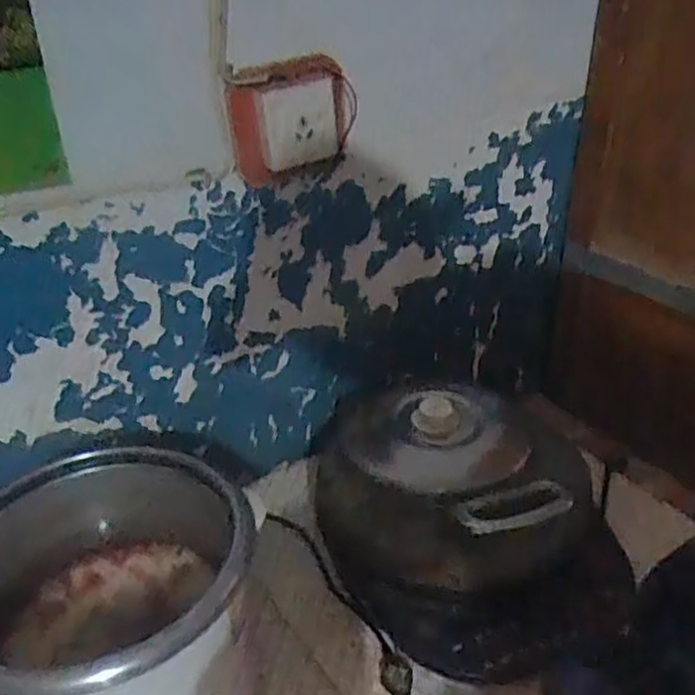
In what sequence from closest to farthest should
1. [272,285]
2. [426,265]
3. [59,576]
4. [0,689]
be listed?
1. [0,689]
2. [59,576]
3. [272,285]
4. [426,265]

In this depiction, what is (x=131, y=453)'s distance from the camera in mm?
756

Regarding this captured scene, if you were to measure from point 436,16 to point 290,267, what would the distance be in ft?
1.14

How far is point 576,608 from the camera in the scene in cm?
75.0

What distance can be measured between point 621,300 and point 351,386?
430 mm

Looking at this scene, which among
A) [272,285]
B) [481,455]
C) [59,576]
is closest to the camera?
[59,576]

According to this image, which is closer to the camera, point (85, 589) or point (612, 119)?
point (85, 589)

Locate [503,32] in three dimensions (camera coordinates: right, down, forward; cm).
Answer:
(19.9, -40.1, 91.6)

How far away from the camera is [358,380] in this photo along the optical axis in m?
1.07

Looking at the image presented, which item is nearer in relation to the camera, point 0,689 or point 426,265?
point 0,689

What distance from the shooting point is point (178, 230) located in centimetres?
81.5

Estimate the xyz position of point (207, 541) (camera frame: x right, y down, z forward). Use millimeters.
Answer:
(-153, 211, 784)

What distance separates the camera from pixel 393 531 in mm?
779

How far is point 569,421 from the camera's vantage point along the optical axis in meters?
1.09

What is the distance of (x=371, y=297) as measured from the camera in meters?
1.03

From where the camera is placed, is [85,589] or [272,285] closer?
[85,589]

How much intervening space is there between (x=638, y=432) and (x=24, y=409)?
0.97 m

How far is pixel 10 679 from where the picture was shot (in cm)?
51.5

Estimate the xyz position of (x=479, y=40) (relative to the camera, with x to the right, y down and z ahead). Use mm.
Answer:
(171, -399, 936)

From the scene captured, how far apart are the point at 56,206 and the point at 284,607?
0.51 m

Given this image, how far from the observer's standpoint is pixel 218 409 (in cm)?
96.3

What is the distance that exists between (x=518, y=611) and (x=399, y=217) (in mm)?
524

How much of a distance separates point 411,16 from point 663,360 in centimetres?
63.8
